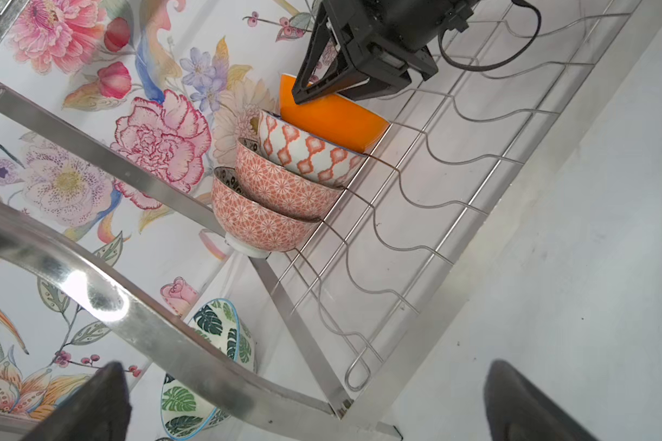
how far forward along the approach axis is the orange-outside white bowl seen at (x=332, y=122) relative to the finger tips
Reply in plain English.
Projected onto the approach axis, the distance from the fingertips to the orange-outside white bowl seen at (x=332, y=122) comes to 231 mm.
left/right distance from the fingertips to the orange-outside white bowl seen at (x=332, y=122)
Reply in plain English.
I need to move sideways to line up with the orange-outside white bowl seen at (x=332, y=122), and the move is 21 mm right.
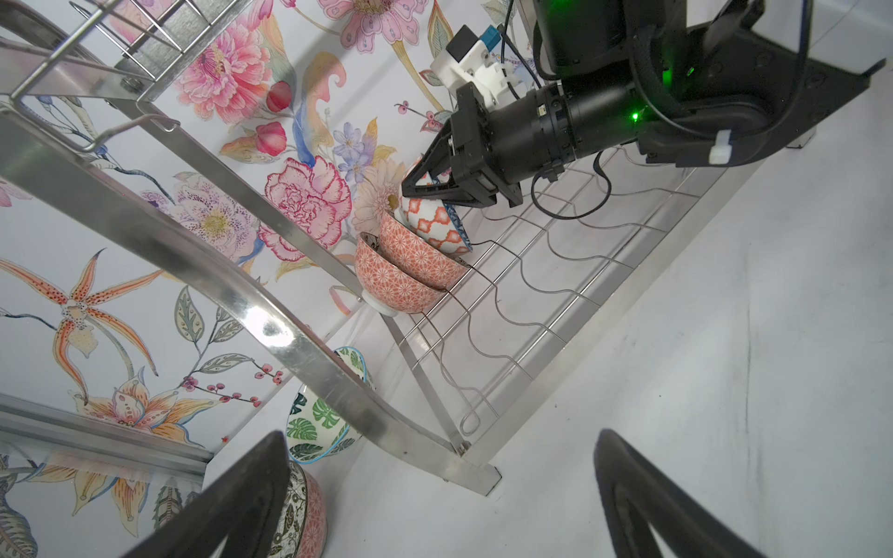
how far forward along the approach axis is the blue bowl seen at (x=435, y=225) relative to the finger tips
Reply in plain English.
Projected onto the approach axis, the distance from the fingertips to the blue bowl seen at (x=435, y=225) comes to 234 mm.
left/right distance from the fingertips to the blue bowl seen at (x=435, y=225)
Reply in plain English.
I need to move sideways to line up with the blue bowl seen at (x=435, y=225), and the move is 7 mm left.
